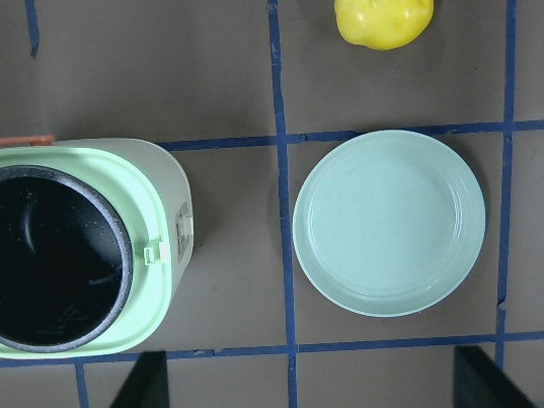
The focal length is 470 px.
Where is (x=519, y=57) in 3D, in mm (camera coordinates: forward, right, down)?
(471, 253, -151)

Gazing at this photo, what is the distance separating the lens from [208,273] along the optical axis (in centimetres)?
52.6

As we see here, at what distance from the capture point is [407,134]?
0.467 metres

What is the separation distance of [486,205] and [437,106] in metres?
0.121

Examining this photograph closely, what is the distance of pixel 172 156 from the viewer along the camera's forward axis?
0.498 m

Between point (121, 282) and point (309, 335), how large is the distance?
0.867 feet

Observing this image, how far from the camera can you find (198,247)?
1.704 ft

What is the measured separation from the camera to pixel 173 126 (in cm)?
49.1

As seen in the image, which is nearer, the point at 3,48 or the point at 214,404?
the point at 3,48

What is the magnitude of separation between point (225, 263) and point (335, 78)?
0.233 metres

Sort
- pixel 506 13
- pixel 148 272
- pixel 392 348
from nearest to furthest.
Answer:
pixel 148 272 → pixel 506 13 → pixel 392 348

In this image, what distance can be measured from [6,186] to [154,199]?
12.4 centimetres

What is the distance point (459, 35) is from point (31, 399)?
2.053 feet

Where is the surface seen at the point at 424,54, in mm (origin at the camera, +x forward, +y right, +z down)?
(471, 156, -153)

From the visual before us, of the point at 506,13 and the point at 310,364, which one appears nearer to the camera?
the point at 506,13

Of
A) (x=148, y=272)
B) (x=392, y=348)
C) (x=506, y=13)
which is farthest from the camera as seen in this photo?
(x=392, y=348)

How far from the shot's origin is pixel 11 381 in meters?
0.554

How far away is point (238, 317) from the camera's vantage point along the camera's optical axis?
1.762 feet

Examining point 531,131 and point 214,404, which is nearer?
point 531,131

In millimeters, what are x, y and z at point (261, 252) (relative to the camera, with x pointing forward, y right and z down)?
(520, -11, 54)

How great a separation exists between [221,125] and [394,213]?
206 millimetres

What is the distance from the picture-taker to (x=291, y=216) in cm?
51.1

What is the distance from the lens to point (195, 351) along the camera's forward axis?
0.547m
